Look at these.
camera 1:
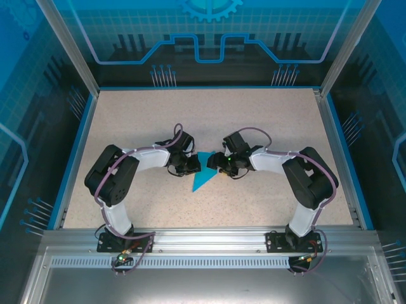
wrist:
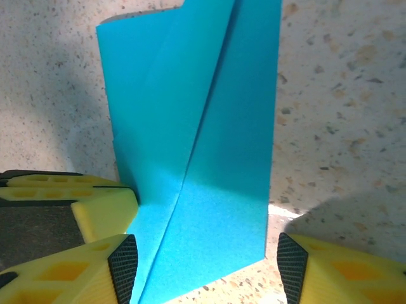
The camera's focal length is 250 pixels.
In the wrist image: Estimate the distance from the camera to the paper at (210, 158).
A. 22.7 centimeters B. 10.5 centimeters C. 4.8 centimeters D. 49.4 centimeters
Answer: B. 10.5 centimeters
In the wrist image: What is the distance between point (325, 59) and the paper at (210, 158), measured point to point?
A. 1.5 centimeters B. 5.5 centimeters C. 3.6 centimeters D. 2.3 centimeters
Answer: B. 5.5 centimeters
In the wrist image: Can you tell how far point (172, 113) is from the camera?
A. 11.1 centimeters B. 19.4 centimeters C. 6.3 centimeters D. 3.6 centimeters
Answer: A. 11.1 centimeters
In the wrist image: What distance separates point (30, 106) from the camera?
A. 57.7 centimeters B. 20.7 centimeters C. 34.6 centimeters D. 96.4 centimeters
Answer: B. 20.7 centimeters
